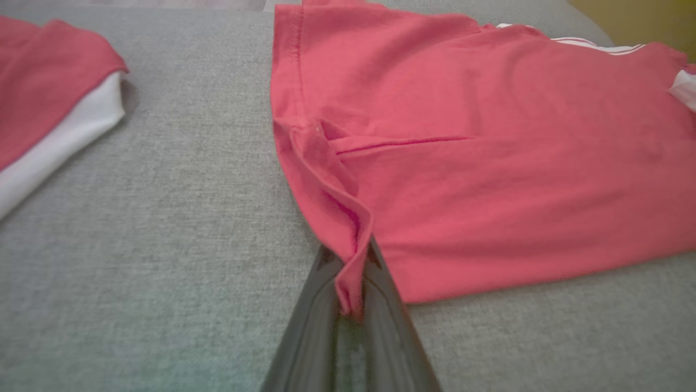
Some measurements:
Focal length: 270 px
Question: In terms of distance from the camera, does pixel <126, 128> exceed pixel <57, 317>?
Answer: yes

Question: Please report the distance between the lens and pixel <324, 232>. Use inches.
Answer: It's roughly 3.6 inches from the lens.

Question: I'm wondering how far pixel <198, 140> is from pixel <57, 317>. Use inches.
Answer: Best guess: 3.1 inches.

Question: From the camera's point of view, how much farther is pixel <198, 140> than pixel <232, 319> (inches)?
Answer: It's 1.4 inches deeper.

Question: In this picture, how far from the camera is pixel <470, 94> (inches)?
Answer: Looks like 6.0 inches.

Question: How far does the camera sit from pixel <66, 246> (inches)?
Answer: Maybe 3.3 inches.

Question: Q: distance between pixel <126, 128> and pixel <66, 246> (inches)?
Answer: Somewhere around 2.3 inches.

